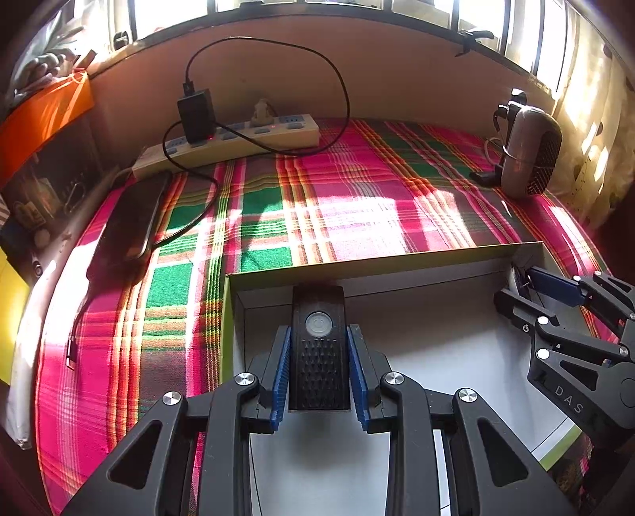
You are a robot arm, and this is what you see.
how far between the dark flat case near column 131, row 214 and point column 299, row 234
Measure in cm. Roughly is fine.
Best guess: 18 centimetres.
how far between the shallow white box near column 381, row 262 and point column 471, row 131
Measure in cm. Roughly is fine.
Best guess: 50 centimetres.
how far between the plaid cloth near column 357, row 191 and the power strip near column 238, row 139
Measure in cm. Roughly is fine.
Best guess: 16 centimetres.
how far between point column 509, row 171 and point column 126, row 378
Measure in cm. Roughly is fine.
Best guess: 43 centimetres.
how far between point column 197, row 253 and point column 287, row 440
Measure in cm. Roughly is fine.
Best guess: 14 centimetres.
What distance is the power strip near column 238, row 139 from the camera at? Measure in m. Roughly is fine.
The camera is 0.25 metres from the power strip near column 238, row 139.
